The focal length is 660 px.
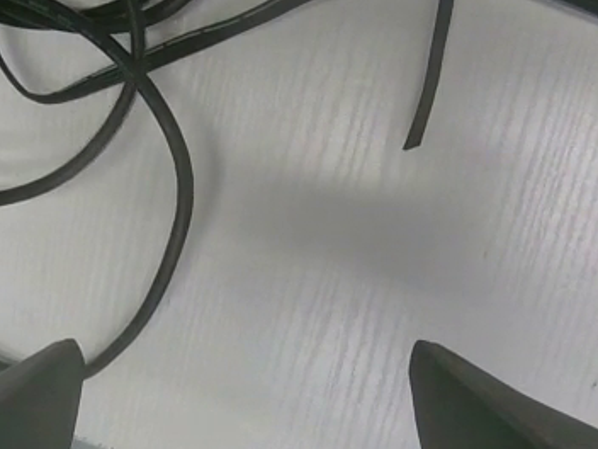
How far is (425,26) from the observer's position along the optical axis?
8.77 inches

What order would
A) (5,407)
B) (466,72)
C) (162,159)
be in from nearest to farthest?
1. (5,407)
2. (466,72)
3. (162,159)

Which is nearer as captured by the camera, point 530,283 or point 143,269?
point 530,283

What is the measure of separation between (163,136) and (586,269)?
6.01 inches

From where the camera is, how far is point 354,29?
227mm

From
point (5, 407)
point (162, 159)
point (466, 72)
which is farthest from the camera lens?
point (162, 159)

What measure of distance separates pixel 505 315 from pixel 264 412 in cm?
9.5

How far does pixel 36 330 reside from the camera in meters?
0.264

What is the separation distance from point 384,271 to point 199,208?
71 mm

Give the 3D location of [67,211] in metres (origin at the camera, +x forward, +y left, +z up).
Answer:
(0.254, 0.091, 0.006)

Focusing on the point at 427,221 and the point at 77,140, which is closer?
the point at 427,221

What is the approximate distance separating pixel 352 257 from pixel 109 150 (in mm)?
100

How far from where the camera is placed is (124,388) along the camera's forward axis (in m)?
0.260

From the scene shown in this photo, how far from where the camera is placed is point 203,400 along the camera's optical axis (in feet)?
0.832

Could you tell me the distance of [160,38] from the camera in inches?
9.42

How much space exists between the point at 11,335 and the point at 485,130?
202 millimetres

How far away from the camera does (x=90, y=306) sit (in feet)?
0.846

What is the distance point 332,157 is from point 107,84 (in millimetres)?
87

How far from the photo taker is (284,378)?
0.246m

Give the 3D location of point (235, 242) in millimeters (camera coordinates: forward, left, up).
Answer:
(243, 23, -6)

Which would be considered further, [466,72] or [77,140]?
[77,140]

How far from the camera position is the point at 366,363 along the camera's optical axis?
239 mm

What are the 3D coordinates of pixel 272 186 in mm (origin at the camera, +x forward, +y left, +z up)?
(238, 9, 14)
